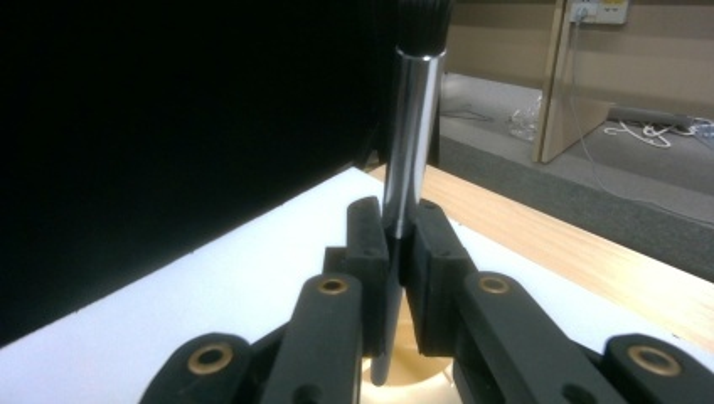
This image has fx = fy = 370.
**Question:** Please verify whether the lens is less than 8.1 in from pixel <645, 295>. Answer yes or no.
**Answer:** no

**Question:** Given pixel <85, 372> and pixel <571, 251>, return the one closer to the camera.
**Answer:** pixel <85, 372>

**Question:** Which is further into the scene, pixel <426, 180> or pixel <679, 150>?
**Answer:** pixel <679, 150>

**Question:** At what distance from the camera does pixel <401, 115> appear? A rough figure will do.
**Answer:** 3 in

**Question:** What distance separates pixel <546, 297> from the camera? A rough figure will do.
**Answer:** 12 in

